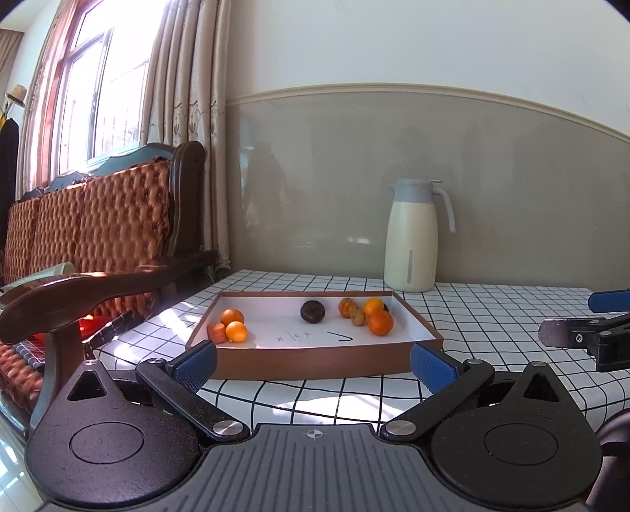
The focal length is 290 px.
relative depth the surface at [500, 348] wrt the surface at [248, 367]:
0.061 m
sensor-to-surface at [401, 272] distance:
0.679 m
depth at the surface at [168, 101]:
0.768 m
